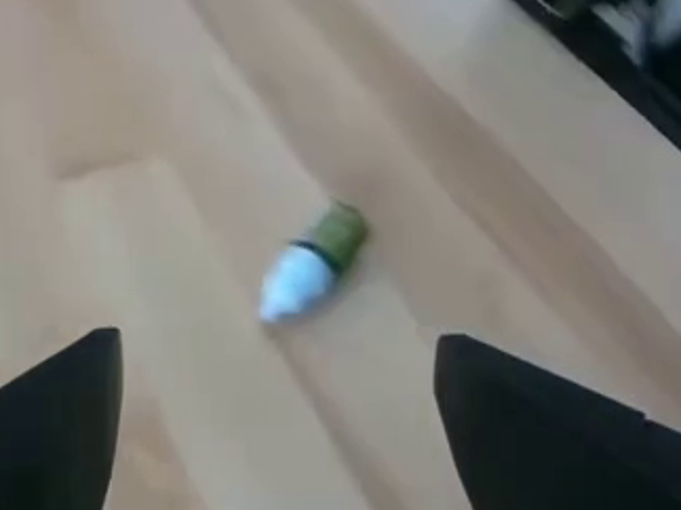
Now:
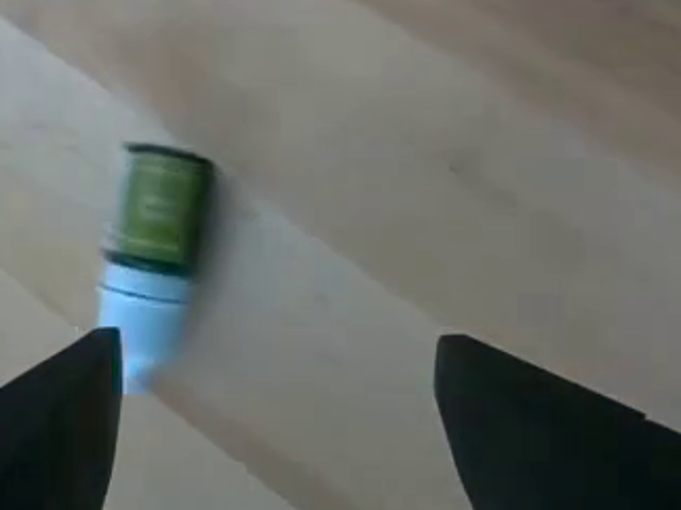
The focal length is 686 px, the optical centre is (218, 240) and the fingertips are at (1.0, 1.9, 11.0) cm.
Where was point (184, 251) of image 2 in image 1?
[341, 259]
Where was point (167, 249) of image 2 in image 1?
[334, 253]
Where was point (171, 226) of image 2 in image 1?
[341, 242]
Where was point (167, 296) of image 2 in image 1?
[325, 273]
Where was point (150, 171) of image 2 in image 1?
[341, 210]
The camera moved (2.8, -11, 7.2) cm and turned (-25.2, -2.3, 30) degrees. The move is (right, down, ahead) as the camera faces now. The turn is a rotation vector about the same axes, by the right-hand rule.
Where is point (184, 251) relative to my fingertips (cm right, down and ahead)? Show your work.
Same point in image 1: (341, 259)
Lens distortion: small
Without the rotation = (341, 259) rotated by (25.2, 2.3, -30) degrees = (292, -130)
Parallax in y = -130 - 251 = -381 px
Pixels from centre = -130 - 240 = -370 px
Depth = (focal length * move down - pixels from centre * move ahead) / parallax = (686 * (-11) - (-370) * 7.2) / (-381) = (-7546 - (-2664)) / (-381) = -4882 / (-381) = 12.8 cm
Right of the camera = (x - centre x) * depth / focal length = (184 - 218) * 12.8 / 686 = -0.6 cm
Down from the camera = (y - centre y) * depth / focal length = (251 - 240) * 12.8 / 686 = 0.2 cm
Offset = (right, down, depth) - fingertips = (-0.6, 0.2, 12.8) - (1.0, 1.9, 11.0) = (-1.6, -1.7, 1.8) cm
Between the fingers? no
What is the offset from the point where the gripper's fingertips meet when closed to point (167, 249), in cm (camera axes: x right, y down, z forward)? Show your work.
Same point in image 1: (334, 253)
Lens distortion: small
Without the rotation = (334, 253) rotated by (25.2, 2.3, -30) degrees = (282, -132)
Parallax in y = -132 - 249 = -381 px
Pixels from centre = -132 - 240 = -372 px
Depth = (focal length * move down - pixels from centre * move ahead) / parallax = (686 * (-11) - (-372) * 7.2) / (-381) = (-7546 - (-2678.4)) / (-381) = -4867.6 / (-381) = 12.8 cm
Right of the camera = (x - centre x) * depth / focal length = (167 - 218) * 12.8 / 686 = -1.0 cm
Down from the camera = (y - centre y) * depth / focal length = (249 - 240) * 12.8 / 686 = 0.2 cm
Offset = (right, down, depth) - fingertips = (-1.0, 0.2, 12.8) - (1.0, 1.9, 11.0) = (-2.0, -1.7, 1.8) cm
Between the fingers? no
